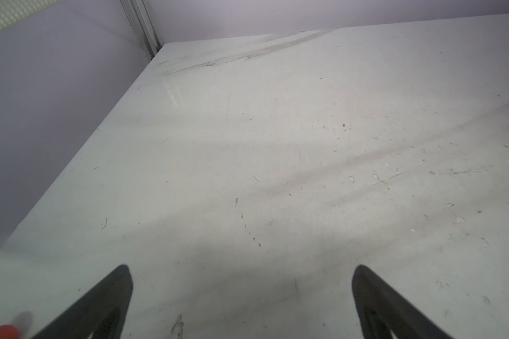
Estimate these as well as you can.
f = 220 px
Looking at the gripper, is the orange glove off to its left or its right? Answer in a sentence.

To grasp the orange glove, the jaws have to slide left.

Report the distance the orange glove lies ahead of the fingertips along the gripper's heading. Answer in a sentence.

Only counting the approach direction, the orange glove is forward of the fingertip plane by 1.3 cm.

